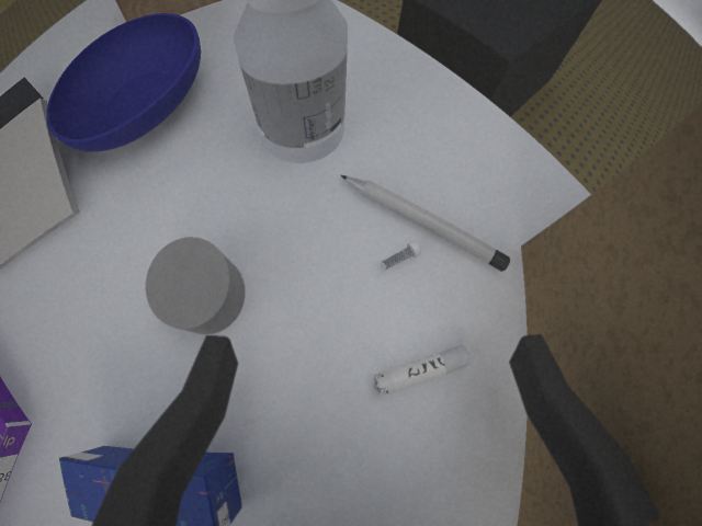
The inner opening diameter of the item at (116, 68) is 10.7 cm.
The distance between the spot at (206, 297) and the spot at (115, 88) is 18.9 cm.
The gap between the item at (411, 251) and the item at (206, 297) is 6.7 cm.
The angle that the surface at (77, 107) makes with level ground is 46°.
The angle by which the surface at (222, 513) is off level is 90°.
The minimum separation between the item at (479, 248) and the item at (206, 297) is 7.0 cm.
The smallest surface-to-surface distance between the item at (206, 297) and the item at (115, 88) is 7.3 cm.
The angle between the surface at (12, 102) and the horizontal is 0°.
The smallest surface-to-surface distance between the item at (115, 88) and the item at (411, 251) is 14.3 cm.
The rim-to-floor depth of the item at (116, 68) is 3.4 cm.
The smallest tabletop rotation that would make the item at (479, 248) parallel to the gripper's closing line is 29°.
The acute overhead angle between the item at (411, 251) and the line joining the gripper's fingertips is 29°.
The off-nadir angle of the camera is 16°.
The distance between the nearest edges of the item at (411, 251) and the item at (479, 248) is 0.9 cm.
